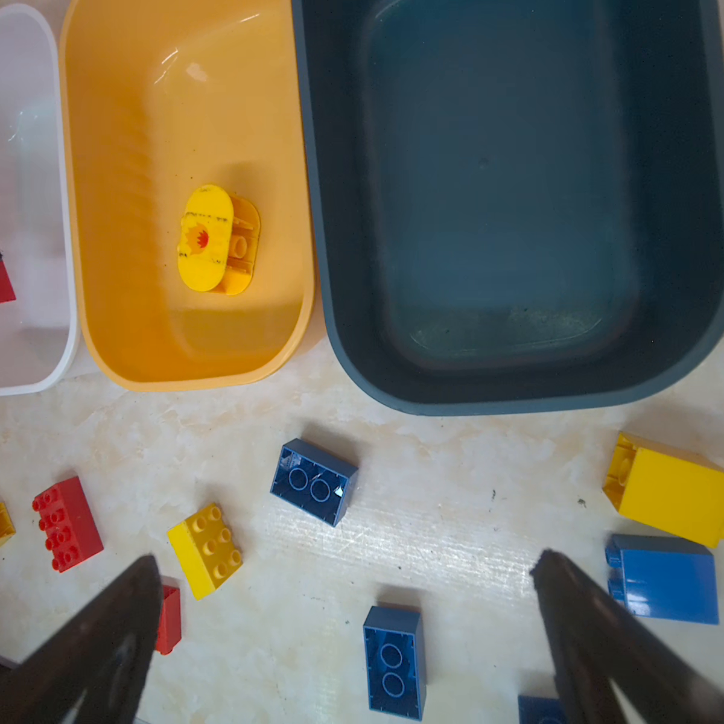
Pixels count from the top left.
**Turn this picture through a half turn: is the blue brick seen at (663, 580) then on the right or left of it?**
Left.

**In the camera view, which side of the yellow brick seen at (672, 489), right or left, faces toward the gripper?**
Left.

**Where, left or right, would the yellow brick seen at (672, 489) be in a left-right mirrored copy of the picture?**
Left.

